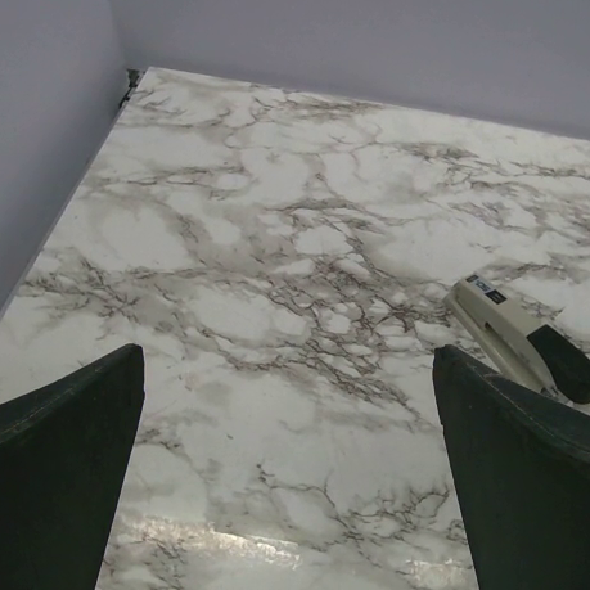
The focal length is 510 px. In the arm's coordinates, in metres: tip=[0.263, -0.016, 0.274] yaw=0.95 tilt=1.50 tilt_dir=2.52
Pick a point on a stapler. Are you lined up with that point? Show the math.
Stapler: at (531, 354)
Spot straight below the gripper: (267, 531)
Gap right in the image ≈ 0.211 m
Gap up in the image ≈ 0.131 m
Image right, in the arm's axes = (cos(yaw), sin(yaw)) = (cos(0.95), sin(0.95)) = (0.582, 0.813)
Image up, in the arm's axes = (-sin(yaw), cos(yaw)) = (-0.813, 0.582)
Move = gap right × image right + gap up × image up = 0.211 × (0.582, 0.813) + 0.131 × (-0.813, 0.582) = (0.016, 0.248) m
New position = tip + move = (0.263, -0.016) + (0.016, 0.248) = (0.279, 0.232) m
Length of the move = √(0.016² + 0.248²) = 0.249 m
Lined up (within 0.02 m)? 0.249 ≥ 0.02, so no
